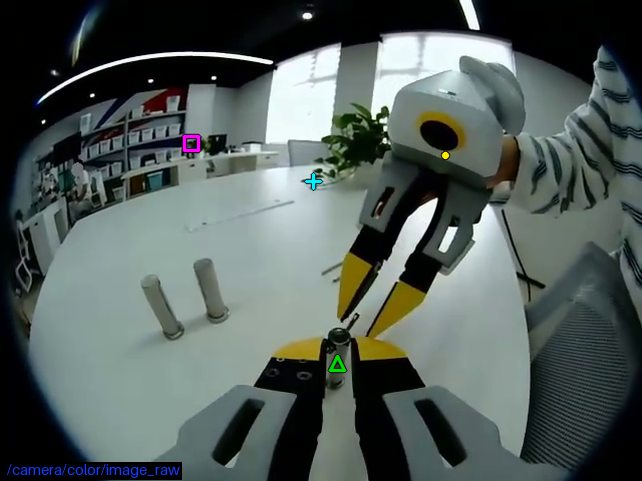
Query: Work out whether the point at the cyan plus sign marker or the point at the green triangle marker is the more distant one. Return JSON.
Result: {"answer": "point at the cyan plus sign marker"}
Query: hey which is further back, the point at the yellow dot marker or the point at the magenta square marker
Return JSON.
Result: {"answer": "point at the magenta square marker"}
